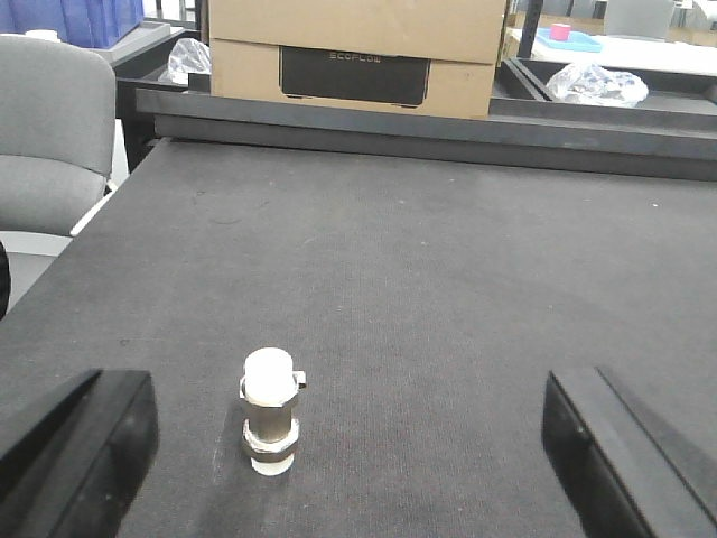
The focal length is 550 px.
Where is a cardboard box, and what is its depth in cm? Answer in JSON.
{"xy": [258, 72], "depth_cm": 88.7}
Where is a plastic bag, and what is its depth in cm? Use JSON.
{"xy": [580, 83], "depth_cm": 165.4}
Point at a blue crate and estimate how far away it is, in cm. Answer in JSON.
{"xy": [85, 22], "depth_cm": 136.1}
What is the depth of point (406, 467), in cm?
42.0
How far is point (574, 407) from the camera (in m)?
0.093
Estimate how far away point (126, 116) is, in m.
1.294
